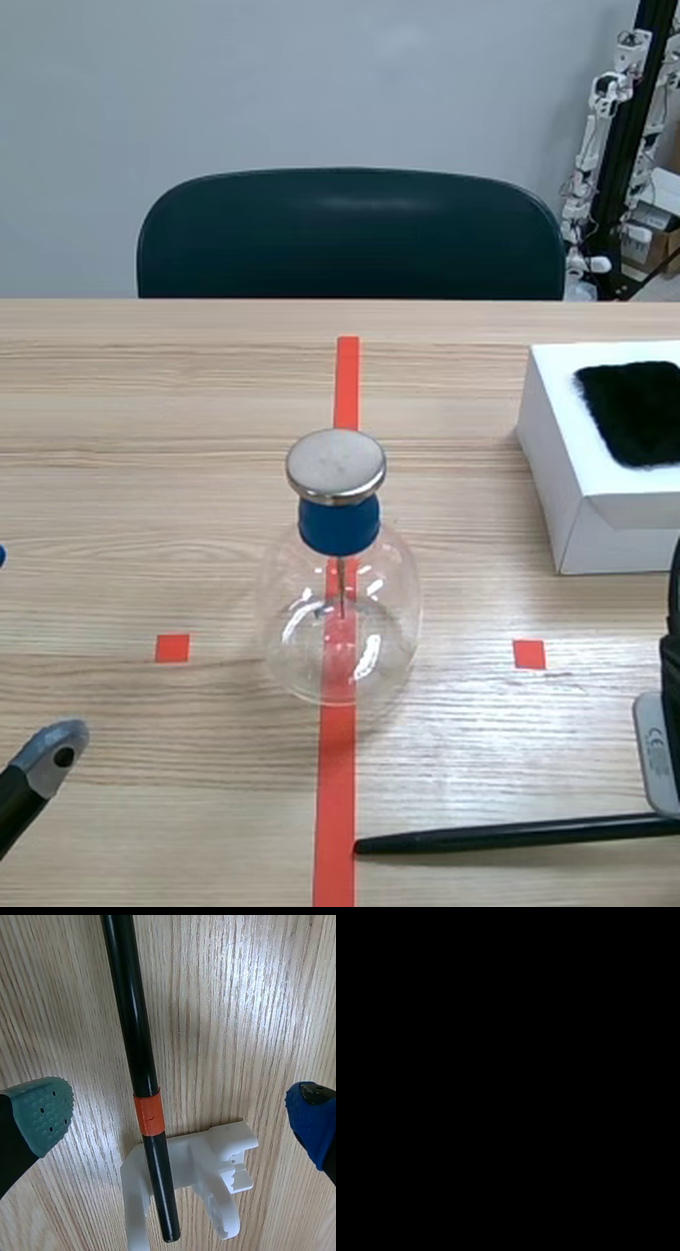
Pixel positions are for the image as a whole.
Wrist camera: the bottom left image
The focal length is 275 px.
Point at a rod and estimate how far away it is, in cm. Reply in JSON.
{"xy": [134, 1041], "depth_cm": 11.1}
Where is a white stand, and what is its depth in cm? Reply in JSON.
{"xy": [194, 1160], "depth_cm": 16.6}
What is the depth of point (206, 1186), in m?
0.155
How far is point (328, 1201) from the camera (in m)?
0.280
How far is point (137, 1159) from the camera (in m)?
0.162
